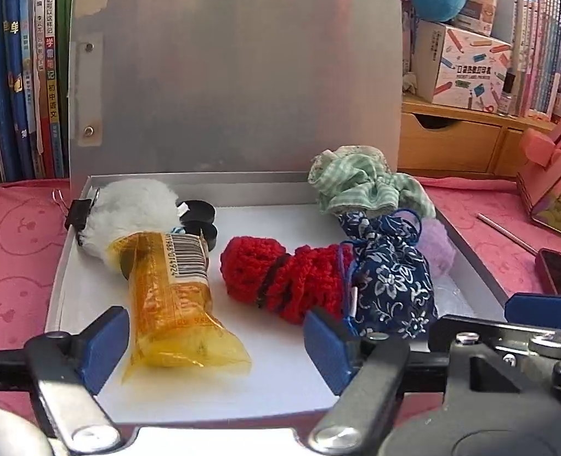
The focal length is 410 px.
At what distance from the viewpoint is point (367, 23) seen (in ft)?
1.201

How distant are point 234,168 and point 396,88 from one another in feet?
0.605

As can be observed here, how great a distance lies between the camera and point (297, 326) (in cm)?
26.2

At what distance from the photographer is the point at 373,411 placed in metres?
0.070

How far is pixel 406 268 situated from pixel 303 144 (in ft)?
0.582

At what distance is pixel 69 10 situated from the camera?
29.8cm

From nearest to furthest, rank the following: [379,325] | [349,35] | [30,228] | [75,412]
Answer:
1. [75,412]
2. [379,325]
3. [30,228]
4. [349,35]

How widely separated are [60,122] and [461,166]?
47.7cm

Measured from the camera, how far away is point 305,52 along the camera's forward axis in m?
0.364

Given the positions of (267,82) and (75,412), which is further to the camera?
(267,82)

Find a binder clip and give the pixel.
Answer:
[78, 212]

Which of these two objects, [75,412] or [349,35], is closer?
[75,412]

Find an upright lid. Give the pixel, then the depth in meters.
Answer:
[234, 78], 0.356 meters

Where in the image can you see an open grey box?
(56, 270)

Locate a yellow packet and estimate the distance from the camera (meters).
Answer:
(174, 308), 0.201 meters

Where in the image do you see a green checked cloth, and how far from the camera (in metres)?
(366, 183), 0.337 metres

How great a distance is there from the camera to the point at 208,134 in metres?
0.365

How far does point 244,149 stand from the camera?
379 mm

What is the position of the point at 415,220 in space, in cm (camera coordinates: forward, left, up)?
(29.9, -10.3, 0.5)

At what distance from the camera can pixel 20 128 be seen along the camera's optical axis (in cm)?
31.5

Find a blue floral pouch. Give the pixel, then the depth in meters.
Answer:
(388,275), 0.254 meters

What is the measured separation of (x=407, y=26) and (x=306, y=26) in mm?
175

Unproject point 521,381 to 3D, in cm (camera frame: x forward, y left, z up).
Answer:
(7.6, -5.5, -3.4)
